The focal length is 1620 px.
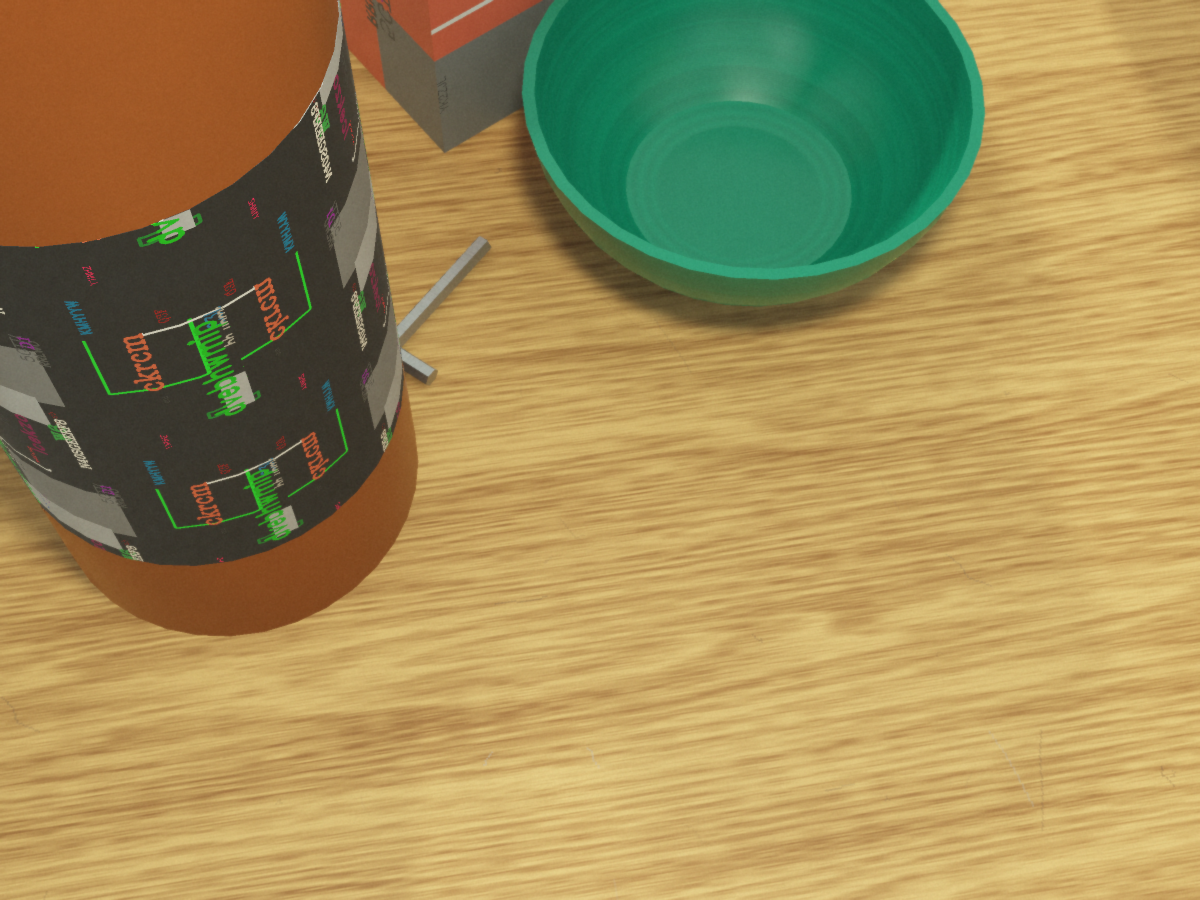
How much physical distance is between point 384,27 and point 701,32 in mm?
86

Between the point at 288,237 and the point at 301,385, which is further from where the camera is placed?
the point at 301,385

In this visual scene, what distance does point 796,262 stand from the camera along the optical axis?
0.426 meters

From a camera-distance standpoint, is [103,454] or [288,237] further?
[103,454]

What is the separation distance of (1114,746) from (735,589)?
0.093m

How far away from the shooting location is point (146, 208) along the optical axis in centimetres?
24.1

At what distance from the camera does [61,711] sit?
0.369 meters

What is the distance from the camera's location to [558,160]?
41.2 cm

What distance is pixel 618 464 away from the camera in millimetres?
402

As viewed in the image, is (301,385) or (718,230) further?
(718,230)

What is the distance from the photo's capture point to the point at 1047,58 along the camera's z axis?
0.467 meters

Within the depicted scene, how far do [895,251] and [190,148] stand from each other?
19.5cm

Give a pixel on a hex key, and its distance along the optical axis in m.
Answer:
(433,303), 0.419 m

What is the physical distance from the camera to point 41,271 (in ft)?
0.813

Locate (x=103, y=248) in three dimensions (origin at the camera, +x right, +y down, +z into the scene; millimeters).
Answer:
(-75, -30, 245)

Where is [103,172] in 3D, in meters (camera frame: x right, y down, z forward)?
(-0.071, -0.040, 0.231)

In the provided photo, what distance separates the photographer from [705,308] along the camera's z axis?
424 millimetres

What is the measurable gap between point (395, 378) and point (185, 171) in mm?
116
